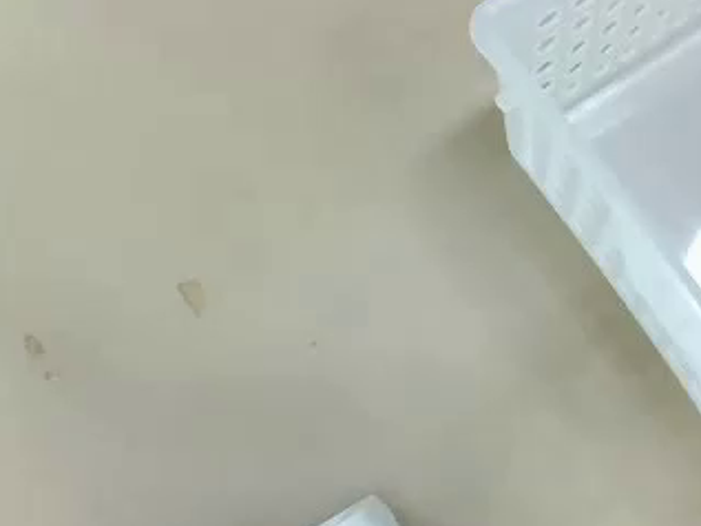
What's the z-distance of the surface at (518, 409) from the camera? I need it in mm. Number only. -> 236
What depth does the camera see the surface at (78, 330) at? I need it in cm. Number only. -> 25.9
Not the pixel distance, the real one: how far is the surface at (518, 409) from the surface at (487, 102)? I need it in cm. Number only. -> 10.0
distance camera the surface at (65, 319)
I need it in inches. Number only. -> 10.3
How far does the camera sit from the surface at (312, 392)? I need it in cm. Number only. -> 24.5
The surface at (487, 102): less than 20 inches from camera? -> yes
